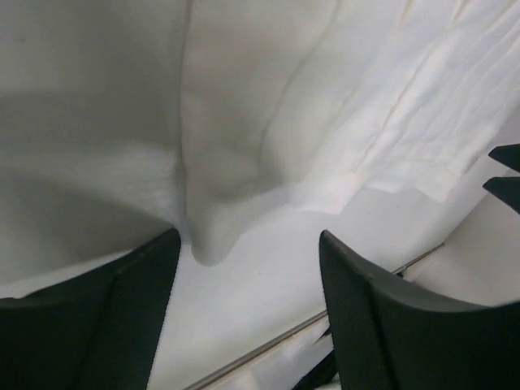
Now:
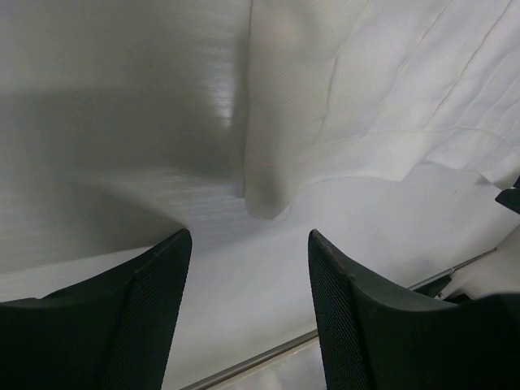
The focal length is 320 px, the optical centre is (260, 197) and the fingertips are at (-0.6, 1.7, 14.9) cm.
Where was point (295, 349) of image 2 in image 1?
[269, 351]
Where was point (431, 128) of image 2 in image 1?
[363, 168]
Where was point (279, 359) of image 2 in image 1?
[253, 363]
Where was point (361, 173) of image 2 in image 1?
[303, 208]
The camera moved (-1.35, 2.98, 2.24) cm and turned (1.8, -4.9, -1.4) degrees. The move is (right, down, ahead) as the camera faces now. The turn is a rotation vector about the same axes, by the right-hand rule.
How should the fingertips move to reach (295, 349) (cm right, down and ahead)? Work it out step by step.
Match in image 1: (269, 351)
Lens distortion: small
With the camera's turn undone = (269, 351) rotated by (-1.8, 4.9, 1.4) degrees = (293, 365)
Disparity in y = 365 - 349 = 16 px
Pixels from centre = 365 - 197 = 168 px
Depth = (focal length * move down - pixels from centre * move ahead) / disparity = (320 * 2.98 - 168 * 2.24) / 16 = (953.6 - 376.32) / 16 = 577.28 / 16 = 36.1 cm
Right of the camera ≈ 4.0 cm
Down from the camera ≈ 17.3 cm
Offset = (right, down, depth) - fingertips = (4.0, 17.3, 36.1) - (-0.6, 1.7, 14.9) = (4.6, 15.6, 21.2) cm
Would the fingertips close on that exact spot? no
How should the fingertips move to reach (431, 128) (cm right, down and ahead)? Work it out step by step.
Match in image 1: (363, 168)
Lens distortion: small
With the camera's turn undone = (363, 168) rotated by (-1.8, 4.9, 1.4) degrees = (394, 180)
Disparity in y = 180 - 128 = 52 px
Pixels from centre = 180 - 197 = -17 px
Depth = (focal length * move down - pixels from centre * move ahead) / disparity = (320 * 2.98 - (-17) * 2.24) / 52 = (953.6 - (-38.08)) / 52 = 991.68 / 52 = 19.1 cm
Right of the camera ≈ 10.4 cm
Down from the camera ≈ -4.2 cm
Offset = (right, down, depth) - fingertips = (10.4, -4.2, 19.1) - (-0.6, 1.7, 14.9) = (11.0, -5.9, 4.2) cm
Would the fingertips close on that exact spot? no
